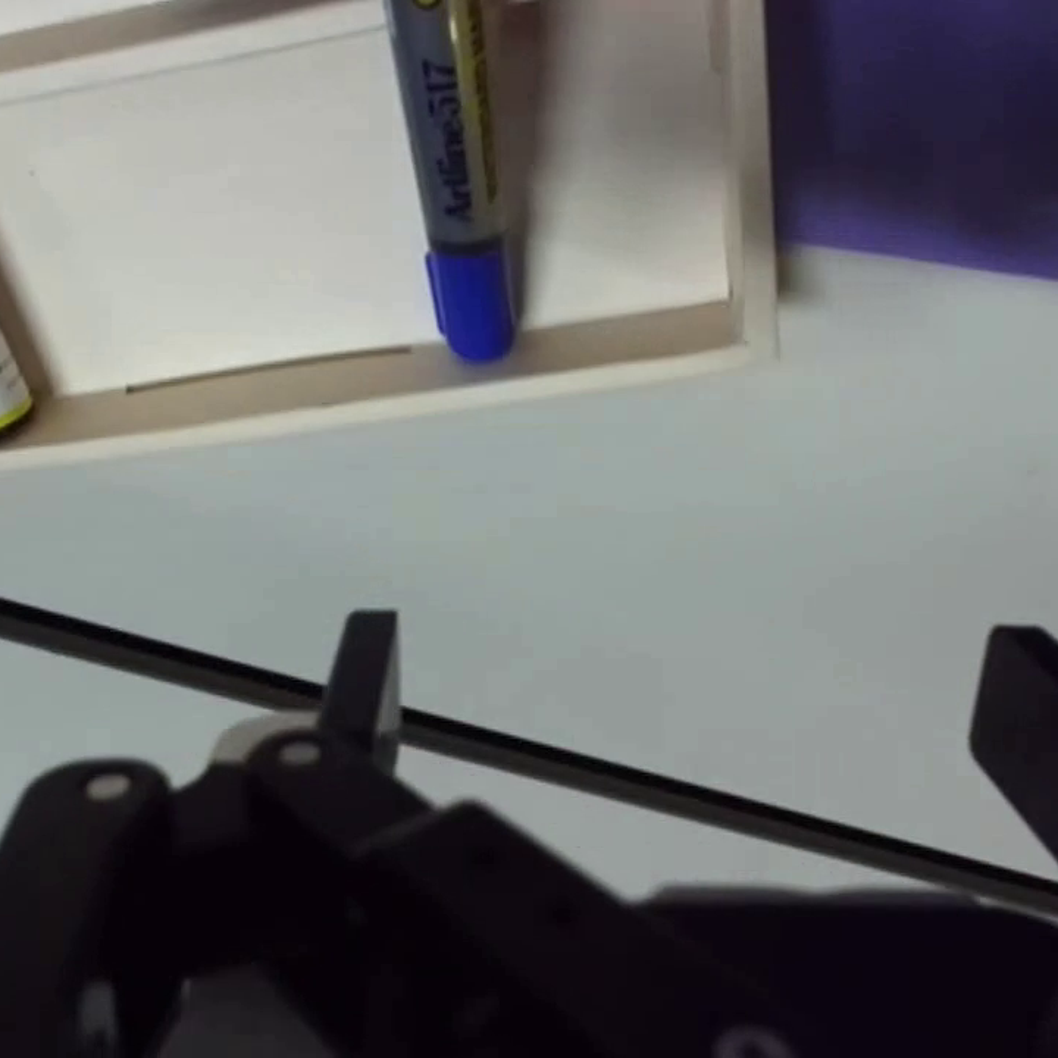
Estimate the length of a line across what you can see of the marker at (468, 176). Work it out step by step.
Real size ≈ 1.8 cm
Opposite edges: (416, 185), (498, 172)
Size in pixels = √((498 - 416)² + (185 - 172)²) = 83 px
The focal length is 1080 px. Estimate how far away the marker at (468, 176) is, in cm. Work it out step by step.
Depth = focal length · real size / size in pixels = 1080 · 1.8 / 83 = 23.4 cm
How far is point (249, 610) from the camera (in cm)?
34.6
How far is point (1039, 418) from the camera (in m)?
0.28
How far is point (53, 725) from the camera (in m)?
0.39
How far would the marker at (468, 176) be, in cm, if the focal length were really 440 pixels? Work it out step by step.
Depth = focal length · real size / size in pixels = 440 · 1.8 / 83 = 9.5 cm
